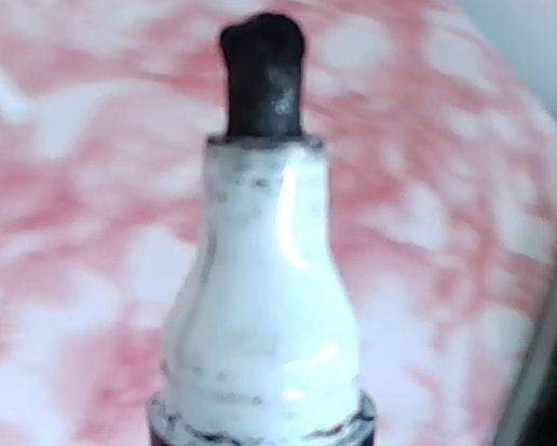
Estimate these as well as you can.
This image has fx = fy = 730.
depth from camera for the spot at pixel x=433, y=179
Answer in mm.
472 millimetres.
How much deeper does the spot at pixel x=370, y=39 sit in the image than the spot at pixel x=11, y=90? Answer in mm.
207 millimetres.
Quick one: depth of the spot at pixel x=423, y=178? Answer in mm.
468 millimetres.
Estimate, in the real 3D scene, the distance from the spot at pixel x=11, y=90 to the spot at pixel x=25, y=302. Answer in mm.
93 millimetres.
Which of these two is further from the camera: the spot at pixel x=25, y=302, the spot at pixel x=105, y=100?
The spot at pixel x=105, y=100.
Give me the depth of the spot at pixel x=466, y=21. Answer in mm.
616 millimetres.
